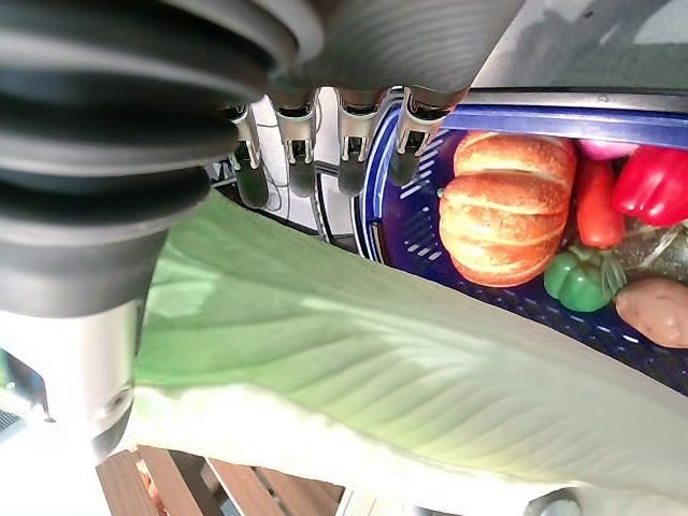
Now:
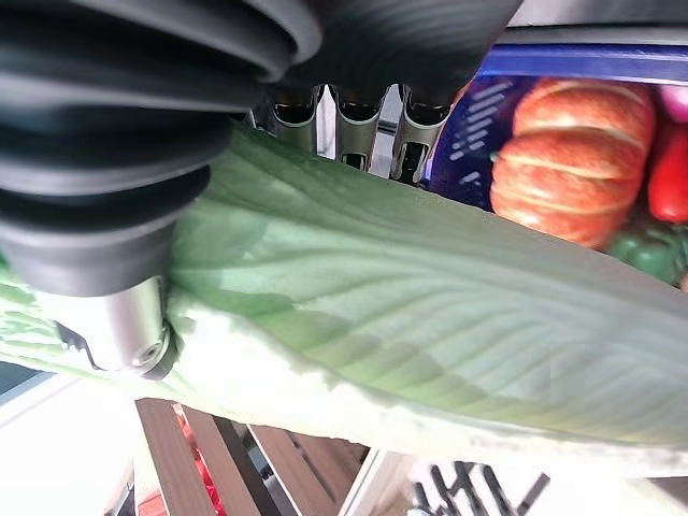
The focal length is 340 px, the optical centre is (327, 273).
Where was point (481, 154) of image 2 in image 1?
[428, 190]
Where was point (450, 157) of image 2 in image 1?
[401, 196]
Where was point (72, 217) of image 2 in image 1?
on the gripper
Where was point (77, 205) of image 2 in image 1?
on the gripper
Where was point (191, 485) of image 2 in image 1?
out of view
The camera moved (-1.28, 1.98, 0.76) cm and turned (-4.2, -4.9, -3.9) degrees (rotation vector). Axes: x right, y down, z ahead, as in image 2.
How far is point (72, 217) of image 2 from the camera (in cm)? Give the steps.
In image 1: it moves with the camera, so can't triangulate
Depth: about 5.0 cm
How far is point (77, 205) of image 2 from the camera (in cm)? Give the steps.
In image 1: it moves with the camera, so can't triangulate
Depth: about 5.0 cm
